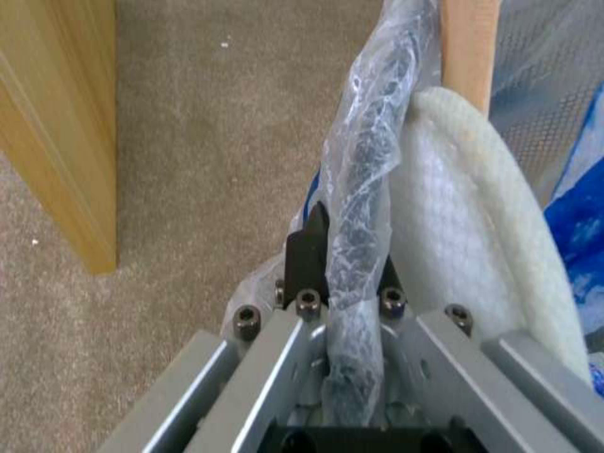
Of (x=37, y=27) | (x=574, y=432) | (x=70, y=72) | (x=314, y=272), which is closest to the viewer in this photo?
(x=574, y=432)

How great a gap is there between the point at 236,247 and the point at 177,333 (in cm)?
9.8

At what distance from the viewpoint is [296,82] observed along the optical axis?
0.509 meters

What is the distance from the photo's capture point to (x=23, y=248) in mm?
330

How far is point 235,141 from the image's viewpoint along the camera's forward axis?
1.445 ft

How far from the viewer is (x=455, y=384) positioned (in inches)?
2.83

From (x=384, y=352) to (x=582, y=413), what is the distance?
1.85 inches

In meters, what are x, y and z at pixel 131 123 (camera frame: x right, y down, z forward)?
(-0.234, -0.109, 0.422)

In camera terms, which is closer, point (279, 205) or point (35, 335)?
point (35, 335)

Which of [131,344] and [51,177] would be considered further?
[131,344]

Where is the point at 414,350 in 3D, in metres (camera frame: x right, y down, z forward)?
(0.032, 0.026, 0.087)

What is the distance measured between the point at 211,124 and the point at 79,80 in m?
0.173

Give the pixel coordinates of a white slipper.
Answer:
(465, 207)

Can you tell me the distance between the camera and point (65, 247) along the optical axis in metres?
0.341

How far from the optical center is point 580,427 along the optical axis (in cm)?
6.1

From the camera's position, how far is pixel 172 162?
16.06 inches

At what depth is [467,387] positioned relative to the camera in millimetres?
68

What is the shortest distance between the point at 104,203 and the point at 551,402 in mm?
369
